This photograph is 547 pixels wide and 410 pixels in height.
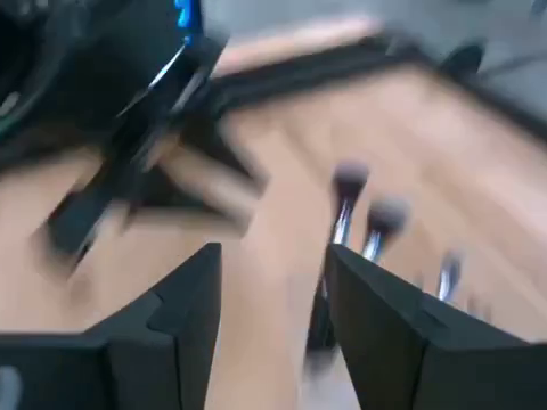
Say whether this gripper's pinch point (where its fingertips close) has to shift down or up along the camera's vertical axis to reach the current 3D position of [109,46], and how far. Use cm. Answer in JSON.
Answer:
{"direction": "up", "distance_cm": 8.9}

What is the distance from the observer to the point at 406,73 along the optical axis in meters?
0.560

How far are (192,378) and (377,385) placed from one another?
3.8cm

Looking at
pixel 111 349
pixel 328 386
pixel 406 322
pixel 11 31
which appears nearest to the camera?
pixel 111 349

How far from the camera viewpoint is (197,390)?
78mm

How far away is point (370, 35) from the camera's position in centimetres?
59.4

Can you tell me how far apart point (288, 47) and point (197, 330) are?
593 millimetres

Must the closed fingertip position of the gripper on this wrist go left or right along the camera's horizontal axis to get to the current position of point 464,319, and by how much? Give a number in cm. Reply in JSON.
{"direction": "right", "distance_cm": 3.3}

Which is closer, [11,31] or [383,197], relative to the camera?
[11,31]

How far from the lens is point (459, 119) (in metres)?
0.485

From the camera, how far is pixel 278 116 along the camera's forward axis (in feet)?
1.612

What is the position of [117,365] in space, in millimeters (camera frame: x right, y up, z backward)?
(-17, -17, -38)

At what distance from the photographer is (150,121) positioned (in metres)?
0.210

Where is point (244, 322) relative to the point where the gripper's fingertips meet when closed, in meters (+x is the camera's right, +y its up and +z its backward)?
(-0.024, -0.076, -0.184)

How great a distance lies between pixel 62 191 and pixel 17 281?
0.390ft

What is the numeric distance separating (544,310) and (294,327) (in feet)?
0.644

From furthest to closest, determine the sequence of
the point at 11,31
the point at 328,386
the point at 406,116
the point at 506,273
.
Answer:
the point at 406,116 > the point at 506,273 > the point at 328,386 > the point at 11,31

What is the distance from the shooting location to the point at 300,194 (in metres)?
0.395

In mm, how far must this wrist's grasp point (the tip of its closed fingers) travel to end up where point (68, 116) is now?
138

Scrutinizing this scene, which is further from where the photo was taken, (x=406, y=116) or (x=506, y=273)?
(x=406, y=116)

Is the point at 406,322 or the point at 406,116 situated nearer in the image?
the point at 406,322

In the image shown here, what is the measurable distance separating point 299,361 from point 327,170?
218 mm

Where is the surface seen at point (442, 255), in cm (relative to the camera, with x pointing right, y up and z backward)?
(14.9, -4.5, -34.3)

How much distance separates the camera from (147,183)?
20.1 cm

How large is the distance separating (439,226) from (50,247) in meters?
0.332

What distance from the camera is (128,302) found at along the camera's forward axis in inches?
12.06

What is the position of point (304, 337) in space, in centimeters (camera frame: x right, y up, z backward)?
(2.3, -10.2, -28.7)
